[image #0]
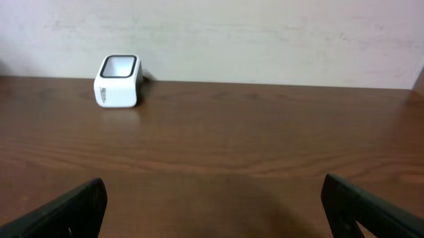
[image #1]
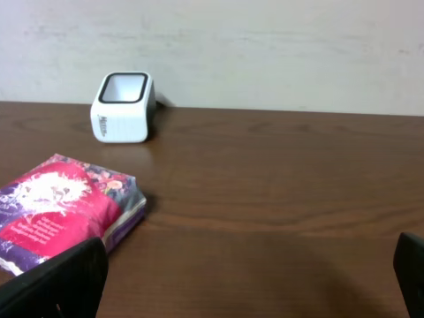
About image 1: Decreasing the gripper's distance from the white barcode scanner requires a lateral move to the left.
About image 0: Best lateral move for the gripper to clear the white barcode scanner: right.
